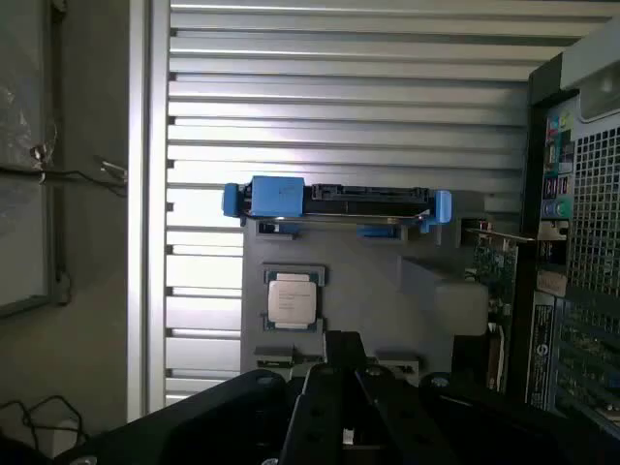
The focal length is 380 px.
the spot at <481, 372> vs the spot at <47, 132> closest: spot at <481, 372>
